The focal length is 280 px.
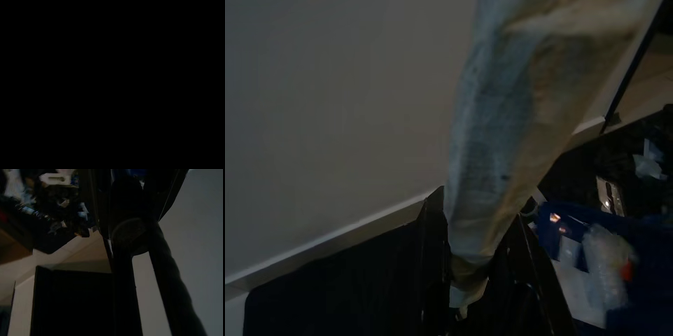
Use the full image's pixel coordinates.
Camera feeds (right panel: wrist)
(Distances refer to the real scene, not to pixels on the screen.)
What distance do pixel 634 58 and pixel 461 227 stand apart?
823mm

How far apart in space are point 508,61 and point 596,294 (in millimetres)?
650

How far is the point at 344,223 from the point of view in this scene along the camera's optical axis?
2.208 feet

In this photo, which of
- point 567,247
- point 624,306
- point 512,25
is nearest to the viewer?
point 512,25

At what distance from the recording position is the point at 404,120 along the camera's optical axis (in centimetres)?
49.2

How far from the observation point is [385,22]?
354mm

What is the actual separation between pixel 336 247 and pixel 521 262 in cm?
74.3

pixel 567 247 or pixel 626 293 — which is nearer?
pixel 626 293

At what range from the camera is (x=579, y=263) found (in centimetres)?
61.7

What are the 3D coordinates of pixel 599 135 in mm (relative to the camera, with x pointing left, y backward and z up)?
(-474, -880, 104)

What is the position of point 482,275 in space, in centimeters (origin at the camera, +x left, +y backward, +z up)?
(-0.9, -7.7, -2.9)

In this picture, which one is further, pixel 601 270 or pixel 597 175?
pixel 597 175

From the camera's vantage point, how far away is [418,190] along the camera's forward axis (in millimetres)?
696

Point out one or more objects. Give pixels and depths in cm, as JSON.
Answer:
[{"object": "pale brush handle", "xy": [504, 134], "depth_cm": 6.0}]

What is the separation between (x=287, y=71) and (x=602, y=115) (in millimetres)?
806

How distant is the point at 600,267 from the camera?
0.573 m

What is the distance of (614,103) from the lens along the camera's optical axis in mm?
793

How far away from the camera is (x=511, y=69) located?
53mm
